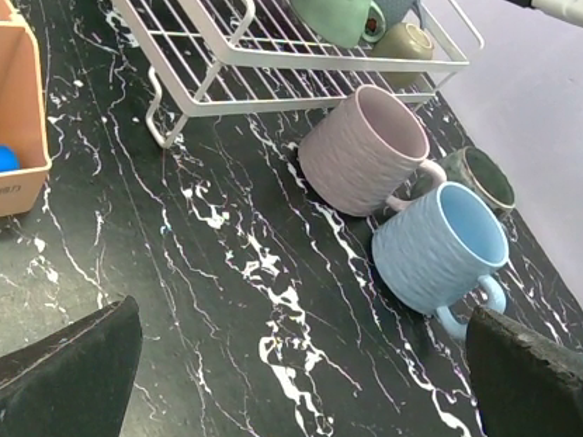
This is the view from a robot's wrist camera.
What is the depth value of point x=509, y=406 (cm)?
11.3 cm
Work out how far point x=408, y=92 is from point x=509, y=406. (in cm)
61.5 cm
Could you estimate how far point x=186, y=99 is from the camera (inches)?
15.8 in
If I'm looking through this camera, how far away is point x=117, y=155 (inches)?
16.1 in
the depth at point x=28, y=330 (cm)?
29.9 cm
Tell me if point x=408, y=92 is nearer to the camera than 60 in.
Yes
